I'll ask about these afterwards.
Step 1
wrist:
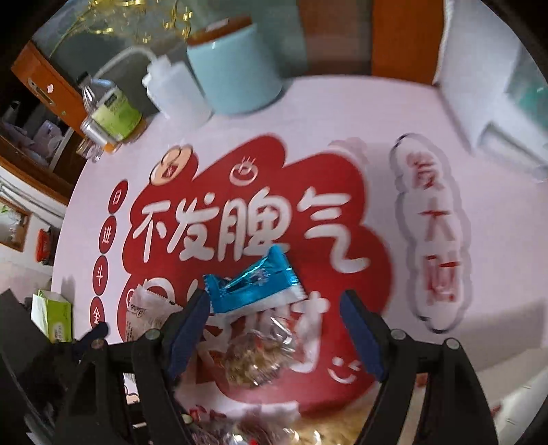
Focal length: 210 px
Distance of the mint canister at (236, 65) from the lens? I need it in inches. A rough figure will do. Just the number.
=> 7
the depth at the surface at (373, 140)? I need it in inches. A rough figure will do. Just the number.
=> 8
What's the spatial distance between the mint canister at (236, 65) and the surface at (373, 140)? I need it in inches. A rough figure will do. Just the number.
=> 7
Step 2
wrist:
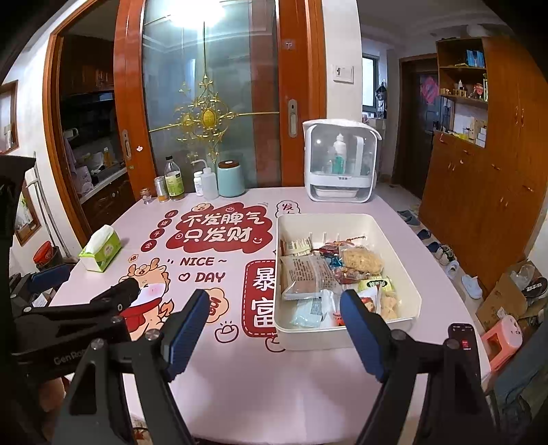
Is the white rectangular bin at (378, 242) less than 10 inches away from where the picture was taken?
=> no
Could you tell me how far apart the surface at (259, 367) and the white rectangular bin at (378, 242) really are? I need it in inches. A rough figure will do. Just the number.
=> 15
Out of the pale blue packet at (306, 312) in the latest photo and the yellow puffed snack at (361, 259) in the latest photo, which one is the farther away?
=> yellow puffed snack
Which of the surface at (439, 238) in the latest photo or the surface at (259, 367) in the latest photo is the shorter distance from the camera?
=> surface at (259, 367) in the latest photo
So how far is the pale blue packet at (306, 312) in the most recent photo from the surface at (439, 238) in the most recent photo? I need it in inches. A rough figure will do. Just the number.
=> 82
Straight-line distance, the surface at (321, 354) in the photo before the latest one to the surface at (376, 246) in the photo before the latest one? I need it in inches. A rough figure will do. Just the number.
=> 4
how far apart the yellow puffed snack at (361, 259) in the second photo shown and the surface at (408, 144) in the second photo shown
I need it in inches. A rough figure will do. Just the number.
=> 128
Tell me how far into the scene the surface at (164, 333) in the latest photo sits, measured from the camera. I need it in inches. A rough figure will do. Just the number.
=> 3
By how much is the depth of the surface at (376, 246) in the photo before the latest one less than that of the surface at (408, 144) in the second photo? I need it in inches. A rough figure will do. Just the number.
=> 94
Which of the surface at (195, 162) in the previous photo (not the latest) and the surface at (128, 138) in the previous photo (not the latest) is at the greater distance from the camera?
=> surface at (128, 138) in the previous photo (not the latest)
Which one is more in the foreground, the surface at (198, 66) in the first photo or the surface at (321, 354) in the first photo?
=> surface at (321, 354) in the first photo
